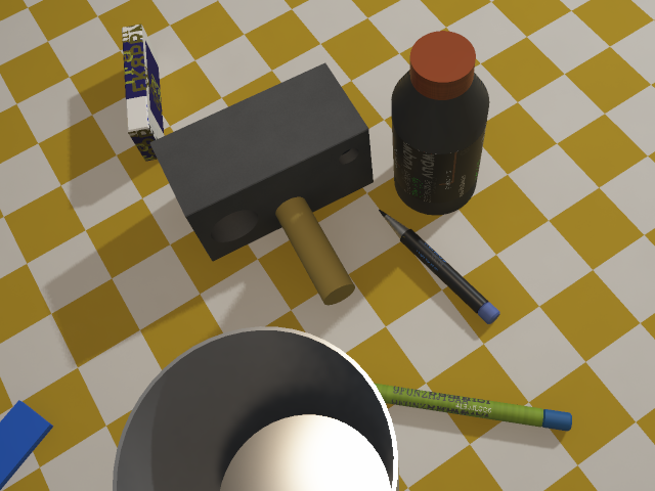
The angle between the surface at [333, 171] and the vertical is 0°.
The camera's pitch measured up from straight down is 26°.
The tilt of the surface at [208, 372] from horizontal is 90°.
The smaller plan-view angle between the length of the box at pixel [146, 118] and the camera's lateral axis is 80°.
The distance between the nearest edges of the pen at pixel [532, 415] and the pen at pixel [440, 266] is 0.04 meters.
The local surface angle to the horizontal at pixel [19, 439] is 0°.
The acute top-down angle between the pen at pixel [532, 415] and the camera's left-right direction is 11°.
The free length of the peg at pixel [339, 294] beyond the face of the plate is 0.06 meters.
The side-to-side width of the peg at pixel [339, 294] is 0.02 meters.
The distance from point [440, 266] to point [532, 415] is 0.09 meters.
